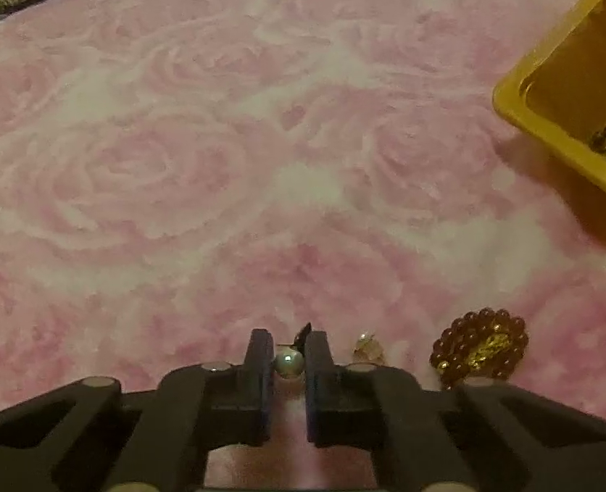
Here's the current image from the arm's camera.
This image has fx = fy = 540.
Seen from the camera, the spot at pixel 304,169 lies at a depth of 26 centimeters.
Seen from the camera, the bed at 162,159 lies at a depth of 26 centimeters.
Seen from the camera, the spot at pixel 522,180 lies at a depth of 25 centimeters.
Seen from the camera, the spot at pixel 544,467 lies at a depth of 6 centimeters.
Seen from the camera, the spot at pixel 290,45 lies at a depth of 36 centimeters.
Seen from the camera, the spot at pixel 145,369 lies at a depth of 18 centimeters.
